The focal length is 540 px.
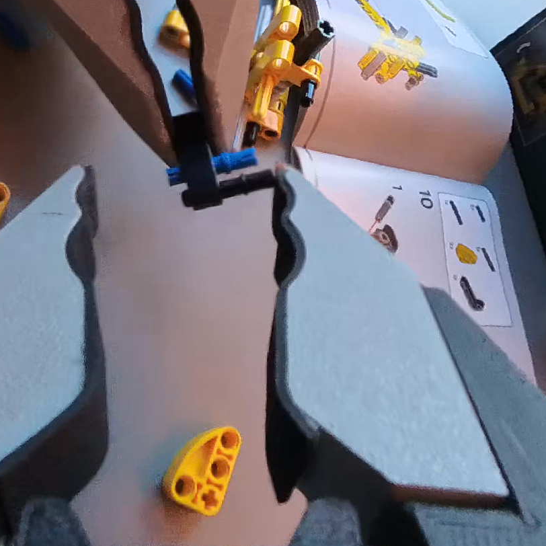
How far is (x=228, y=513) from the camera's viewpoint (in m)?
0.161

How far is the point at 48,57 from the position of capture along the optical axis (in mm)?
167

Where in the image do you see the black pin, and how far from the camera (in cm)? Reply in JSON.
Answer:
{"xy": [243, 185], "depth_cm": 13.5}

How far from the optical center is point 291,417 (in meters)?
0.075

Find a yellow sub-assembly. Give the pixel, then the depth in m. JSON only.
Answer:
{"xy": [278, 65], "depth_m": 0.171}

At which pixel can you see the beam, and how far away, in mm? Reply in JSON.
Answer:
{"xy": [197, 170], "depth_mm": 136}

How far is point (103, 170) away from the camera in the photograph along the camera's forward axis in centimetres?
16.7

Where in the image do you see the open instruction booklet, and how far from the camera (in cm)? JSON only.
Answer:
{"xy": [436, 247], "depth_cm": 23.1}

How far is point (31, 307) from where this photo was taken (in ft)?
0.273

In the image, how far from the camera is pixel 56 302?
0.280 feet

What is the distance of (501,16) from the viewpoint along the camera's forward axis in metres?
0.322

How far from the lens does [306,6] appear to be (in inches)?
8.24
